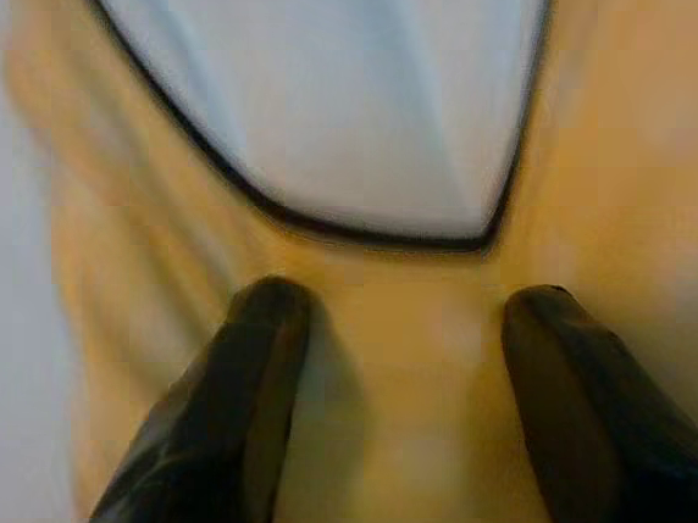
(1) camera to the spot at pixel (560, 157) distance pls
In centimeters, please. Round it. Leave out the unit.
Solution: 10
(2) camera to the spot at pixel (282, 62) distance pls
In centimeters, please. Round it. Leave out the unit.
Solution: 10
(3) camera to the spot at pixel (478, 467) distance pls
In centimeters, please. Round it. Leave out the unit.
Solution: 9
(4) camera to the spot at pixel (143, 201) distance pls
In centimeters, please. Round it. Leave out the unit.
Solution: 10
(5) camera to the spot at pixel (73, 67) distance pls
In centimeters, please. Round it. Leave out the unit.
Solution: 11
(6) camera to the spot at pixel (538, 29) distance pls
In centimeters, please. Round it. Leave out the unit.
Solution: 10
